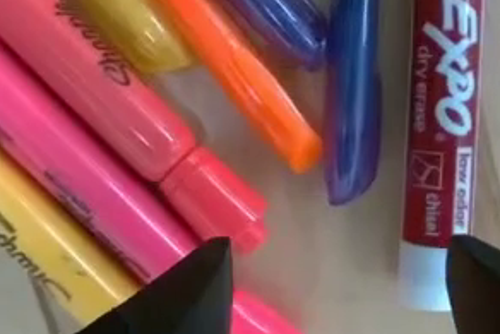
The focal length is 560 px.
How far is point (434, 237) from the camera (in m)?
0.138
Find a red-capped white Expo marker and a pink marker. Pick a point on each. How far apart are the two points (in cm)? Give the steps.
Red-capped white Expo marker: at (442, 89), depth ≈ 13.2 cm
Pink marker: at (96, 192), depth ≈ 13.4 cm
Gap across the image ≈ 8.6 cm
Depth gap = 13.4 − 13.2 = 0.2 cm
Total distance = √(gap across the image² + depth gap²) = √(8.6² + 0.2²) = 8.6 cm
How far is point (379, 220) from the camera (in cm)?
15.0
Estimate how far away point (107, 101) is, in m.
0.131
